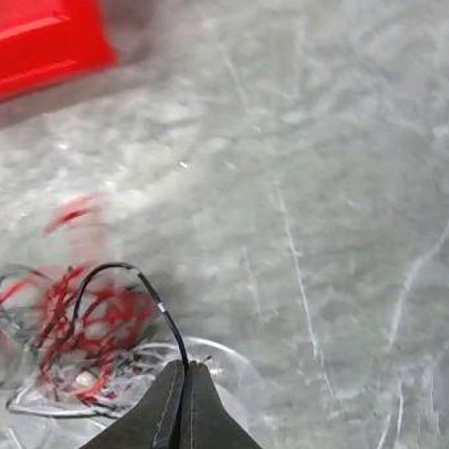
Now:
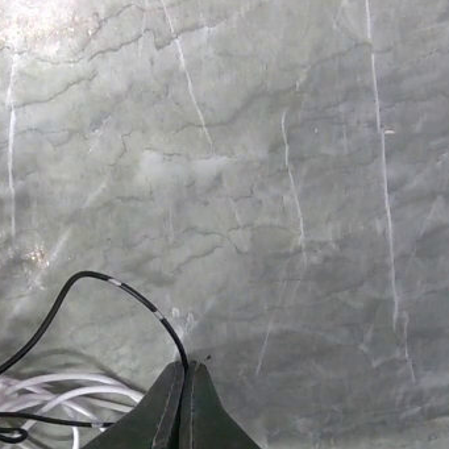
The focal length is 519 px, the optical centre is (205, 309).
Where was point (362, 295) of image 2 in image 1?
[294, 340]
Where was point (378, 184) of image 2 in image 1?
[296, 280]
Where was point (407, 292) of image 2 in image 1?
[320, 339]
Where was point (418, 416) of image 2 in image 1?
[338, 418]
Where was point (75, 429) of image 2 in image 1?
hidden
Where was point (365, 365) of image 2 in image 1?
[301, 383]
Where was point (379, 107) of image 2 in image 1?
[292, 242]
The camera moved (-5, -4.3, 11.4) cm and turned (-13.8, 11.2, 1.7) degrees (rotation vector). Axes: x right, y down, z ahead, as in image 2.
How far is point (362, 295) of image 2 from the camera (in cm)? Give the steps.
Same point in image 1: (294, 340)
Lens distortion: small
Without the rotation = (294, 340) rotated by (13.8, -11.2, -1.7) degrees = (191, 213)
Disparity in x = 191 - 362 = -171 px
Pixels from centre = 191 - 205 = -14 px
Depth = (focal length * move right - pixels from centre * move ahead) / disparity = (519 * (-5) - (-14) * 11.4) / (-171) = (-2595 - (-159.6)) / (-171) = -2435.4 / (-171) = 14.2 cm
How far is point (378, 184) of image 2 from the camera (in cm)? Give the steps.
Same point in image 1: (296, 280)
Lens distortion: small
Without the rotation = (296, 280) rotated by (13.8, -11.2, -1.7) degrees = (192, 150)
Disparity in x = 192 - 378 = -186 px
Pixels from centre = 192 - 205 = -13 px
Depth = (focal length * move right - pixels from centre * move ahead) / disparity = (519 * (-5) - (-13) * 11.4) / (-186) = (-2595 - (-148.2)) / (-186) = -2446.8 / (-186) = 13.2 cm
